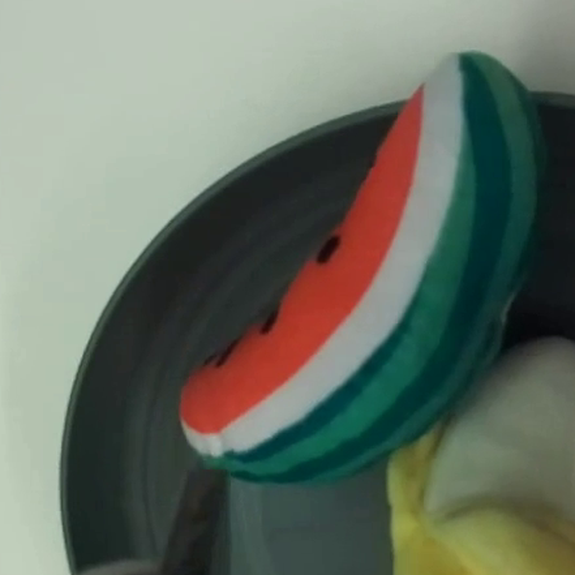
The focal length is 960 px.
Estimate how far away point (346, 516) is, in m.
0.306
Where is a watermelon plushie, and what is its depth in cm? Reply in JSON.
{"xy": [348, 370], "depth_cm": 21.5}
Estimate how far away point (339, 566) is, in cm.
31.2
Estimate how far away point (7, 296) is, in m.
0.324
